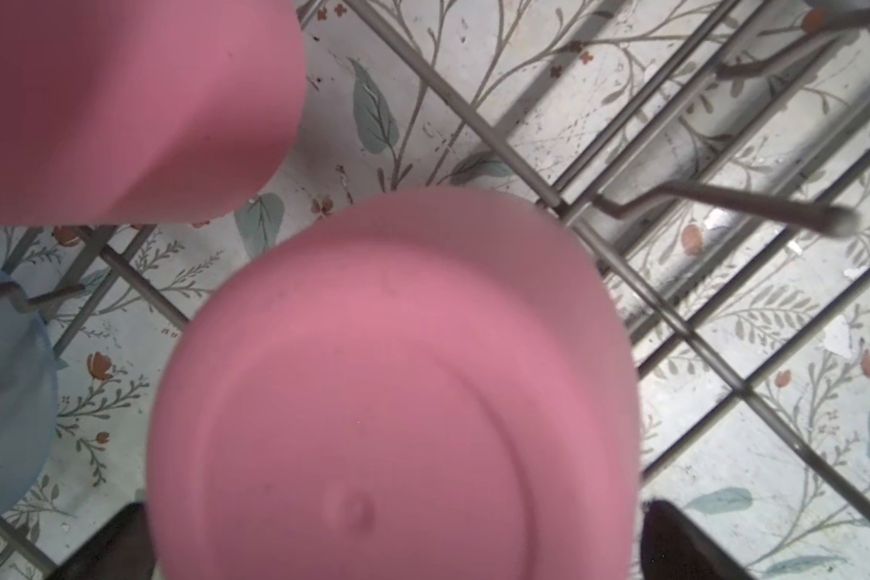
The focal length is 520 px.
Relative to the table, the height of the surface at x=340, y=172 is 0.0cm.
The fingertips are 10.9cm off the table.
